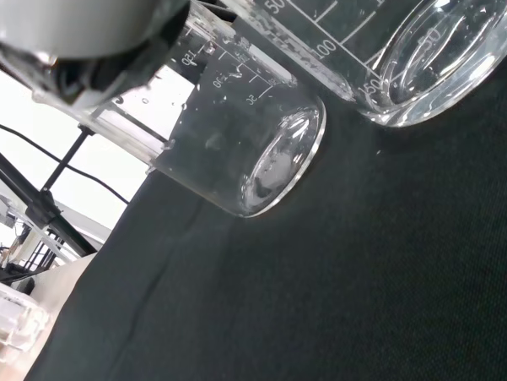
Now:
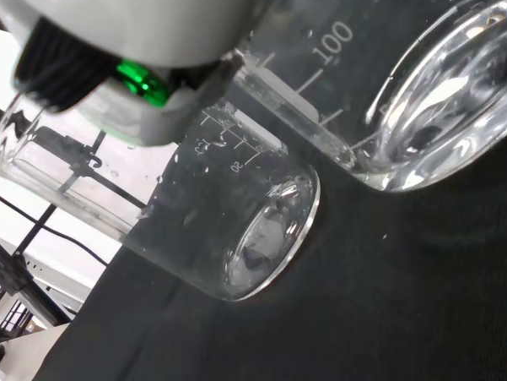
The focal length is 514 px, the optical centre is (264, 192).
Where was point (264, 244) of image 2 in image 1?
[275, 168]
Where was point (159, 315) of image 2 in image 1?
[182, 236]
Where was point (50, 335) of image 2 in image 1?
[79, 264]
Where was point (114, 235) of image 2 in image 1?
[144, 158]
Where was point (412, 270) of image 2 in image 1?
[398, 178]
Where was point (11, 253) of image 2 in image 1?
[39, 189]
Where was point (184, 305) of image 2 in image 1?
[204, 225]
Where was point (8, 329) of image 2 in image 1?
[31, 269]
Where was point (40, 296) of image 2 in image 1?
[69, 229]
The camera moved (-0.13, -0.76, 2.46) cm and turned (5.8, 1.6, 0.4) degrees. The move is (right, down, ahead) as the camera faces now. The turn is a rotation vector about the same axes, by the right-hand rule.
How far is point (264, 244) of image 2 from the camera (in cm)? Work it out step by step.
Match in image 1: (275, 168)
Lens distortion: small
Corrected for the turn = (275, 168) rotated by (-5.8, -1.6, -0.4) degrees = (261, 220)
Shift in y = 220 − 244 = -24 px
Pixels from centre = 220 − 192 = 28 px
Depth = (focal length × move down − pixels from centre × move ahead) / shift = (514 × (-0.76) − 28 × 2.46) / (-24) = (-390.64 − 68.88) / (-24) = -459.52 / (-24) = 19.1 cm
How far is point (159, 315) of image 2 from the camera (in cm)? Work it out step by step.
Match in image 1: (182, 236)
Lens distortion: small
Corrected for the turn = (182, 236) rotated by (-5.8, -1.6, -0.4) degrees = (166, 290)
Shift in y = 290 − 315 = -25 px
Pixels from centre = 290 − 192 = 98 px
Depth = (focal length × move down − pixels from centre × move ahead) / shift = (514 × (-0.76) − 98 × 2.46) / (-25) = (-390.64 − 241.08) / (-25) = -631.72 / (-25) = 25.3 cm
